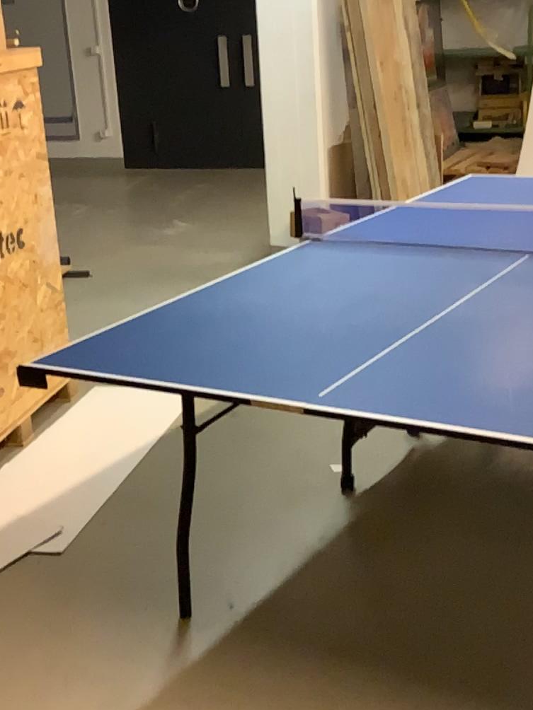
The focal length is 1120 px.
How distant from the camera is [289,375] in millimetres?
2333

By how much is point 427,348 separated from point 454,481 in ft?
4.01

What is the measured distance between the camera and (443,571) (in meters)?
3.05

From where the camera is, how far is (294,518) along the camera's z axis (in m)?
3.45

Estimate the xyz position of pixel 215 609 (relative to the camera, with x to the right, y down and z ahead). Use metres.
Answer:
(-0.13, 0.66, 2.94)

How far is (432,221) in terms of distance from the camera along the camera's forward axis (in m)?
3.62

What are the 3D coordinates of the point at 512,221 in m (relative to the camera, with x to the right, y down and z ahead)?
(0.77, -0.42, 3.48)

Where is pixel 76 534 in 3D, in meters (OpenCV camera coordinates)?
(-0.57, 0.54, 3.43)

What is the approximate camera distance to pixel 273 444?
399 centimetres

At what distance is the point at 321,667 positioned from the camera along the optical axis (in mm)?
2668

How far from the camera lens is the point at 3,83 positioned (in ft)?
12.6

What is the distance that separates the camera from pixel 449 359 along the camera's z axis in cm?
239

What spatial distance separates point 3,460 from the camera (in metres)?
4.05
